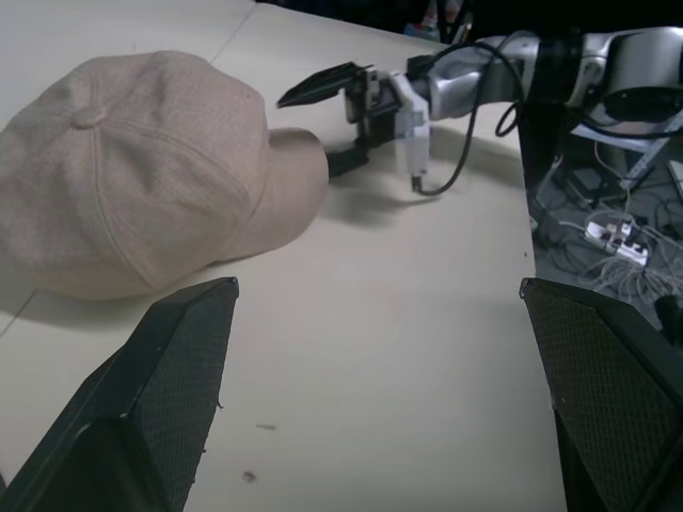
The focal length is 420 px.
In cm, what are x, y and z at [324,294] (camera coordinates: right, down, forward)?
(-1.3, 3.0, 34.5)

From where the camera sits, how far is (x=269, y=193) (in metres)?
0.365

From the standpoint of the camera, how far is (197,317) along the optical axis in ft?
0.260

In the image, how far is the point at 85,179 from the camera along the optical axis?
0.273 metres

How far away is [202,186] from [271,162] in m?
0.098

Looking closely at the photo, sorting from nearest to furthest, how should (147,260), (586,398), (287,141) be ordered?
(586,398) → (147,260) → (287,141)

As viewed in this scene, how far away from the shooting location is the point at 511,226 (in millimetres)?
419

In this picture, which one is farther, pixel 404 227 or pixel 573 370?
pixel 404 227

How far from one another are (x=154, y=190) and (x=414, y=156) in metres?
0.210

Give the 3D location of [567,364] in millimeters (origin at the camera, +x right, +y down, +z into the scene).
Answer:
(45, 21, 84)

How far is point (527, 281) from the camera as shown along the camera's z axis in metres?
0.104

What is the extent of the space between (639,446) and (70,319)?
336 mm

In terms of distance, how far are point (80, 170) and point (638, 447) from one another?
31.6cm

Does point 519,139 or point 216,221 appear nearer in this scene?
point 216,221

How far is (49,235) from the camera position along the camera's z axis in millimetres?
279

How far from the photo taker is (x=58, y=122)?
299mm

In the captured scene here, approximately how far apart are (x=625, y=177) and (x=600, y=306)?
140.1 centimetres

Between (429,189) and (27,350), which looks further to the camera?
(429,189)

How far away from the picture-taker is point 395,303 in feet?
1.150

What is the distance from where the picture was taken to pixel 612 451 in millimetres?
70

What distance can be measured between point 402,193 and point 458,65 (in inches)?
4.98

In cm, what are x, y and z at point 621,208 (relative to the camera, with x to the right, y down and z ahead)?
(81.7, -14.5, 121.5)

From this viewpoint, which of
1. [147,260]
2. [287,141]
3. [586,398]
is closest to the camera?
[586,398]
